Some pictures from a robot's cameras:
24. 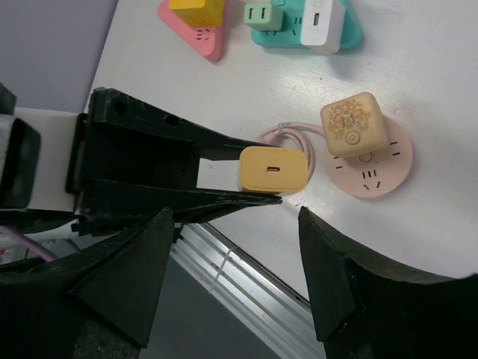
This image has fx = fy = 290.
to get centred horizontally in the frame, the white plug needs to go left.
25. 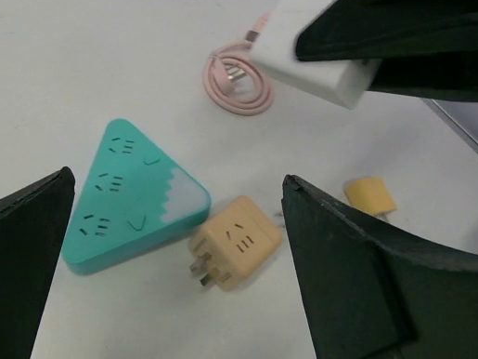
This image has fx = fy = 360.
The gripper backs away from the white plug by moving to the left.
